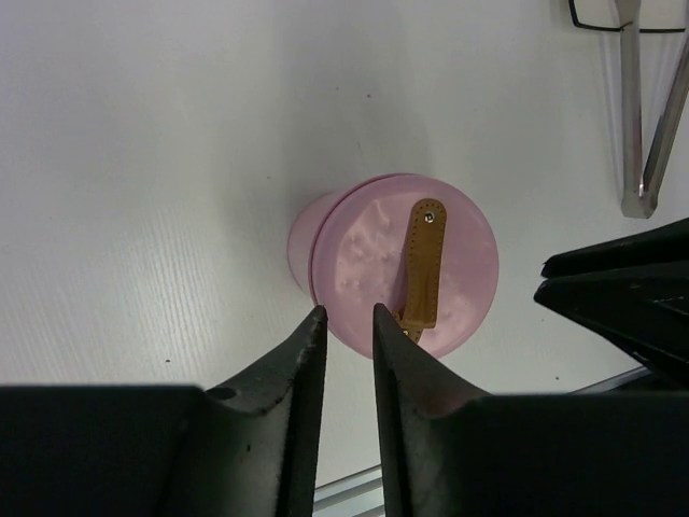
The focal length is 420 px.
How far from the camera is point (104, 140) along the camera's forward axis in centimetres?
32.7

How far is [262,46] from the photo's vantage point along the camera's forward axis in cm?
34.8

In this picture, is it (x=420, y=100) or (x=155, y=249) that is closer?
(x=155, y=249)

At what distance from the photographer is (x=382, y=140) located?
381 millimetres

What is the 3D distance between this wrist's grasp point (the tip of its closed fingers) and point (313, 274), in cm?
8.0

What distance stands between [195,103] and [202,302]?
0.163m

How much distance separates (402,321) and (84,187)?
27.3 cm

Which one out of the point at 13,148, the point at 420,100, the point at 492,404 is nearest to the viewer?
the point at 492,404

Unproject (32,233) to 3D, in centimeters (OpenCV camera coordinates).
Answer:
(-24.4, -2.1, 32.1)

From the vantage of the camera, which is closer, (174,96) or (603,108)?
(174,96)

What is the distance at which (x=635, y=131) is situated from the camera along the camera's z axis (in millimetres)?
446

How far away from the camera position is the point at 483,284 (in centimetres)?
24.0

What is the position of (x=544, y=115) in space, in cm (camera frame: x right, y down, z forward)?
(19.4, -14.5, 41.9)

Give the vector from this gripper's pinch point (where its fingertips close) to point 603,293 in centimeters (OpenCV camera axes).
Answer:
(9.6, -0.6, 0.7)

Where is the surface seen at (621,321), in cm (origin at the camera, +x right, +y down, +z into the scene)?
(10.3, 2.3, 15.9)

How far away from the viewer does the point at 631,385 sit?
480mm

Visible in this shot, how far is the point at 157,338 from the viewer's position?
35.1cm

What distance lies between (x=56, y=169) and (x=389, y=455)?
34.7 centimetres

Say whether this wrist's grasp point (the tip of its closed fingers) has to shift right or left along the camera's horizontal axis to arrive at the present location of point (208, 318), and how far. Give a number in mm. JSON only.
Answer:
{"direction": "left", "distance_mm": 120}

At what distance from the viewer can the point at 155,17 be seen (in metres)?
0.327

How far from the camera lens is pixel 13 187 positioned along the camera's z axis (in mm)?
315

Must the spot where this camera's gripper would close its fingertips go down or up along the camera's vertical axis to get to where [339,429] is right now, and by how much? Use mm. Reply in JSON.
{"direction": "down", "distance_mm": 142}

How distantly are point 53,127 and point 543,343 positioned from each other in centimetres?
48.8

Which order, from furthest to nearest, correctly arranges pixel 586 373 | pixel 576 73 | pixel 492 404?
pixel 586 373 > pixel 576 73 > pixel 492 404

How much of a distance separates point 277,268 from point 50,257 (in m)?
0.176

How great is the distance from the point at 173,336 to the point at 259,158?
0.167 meters

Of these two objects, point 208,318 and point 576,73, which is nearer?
point 208,318
